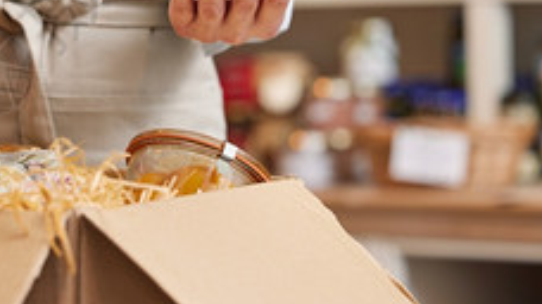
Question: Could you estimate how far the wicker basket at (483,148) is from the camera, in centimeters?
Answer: Depth: 400 centimeters.

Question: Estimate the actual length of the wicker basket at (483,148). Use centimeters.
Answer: That's around 29 centimeters.

